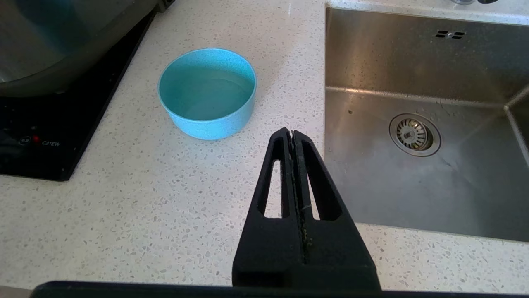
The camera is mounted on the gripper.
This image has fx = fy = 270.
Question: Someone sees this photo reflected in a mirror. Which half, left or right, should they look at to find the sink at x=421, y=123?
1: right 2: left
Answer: 2

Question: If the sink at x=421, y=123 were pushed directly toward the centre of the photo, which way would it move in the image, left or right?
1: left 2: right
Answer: 1

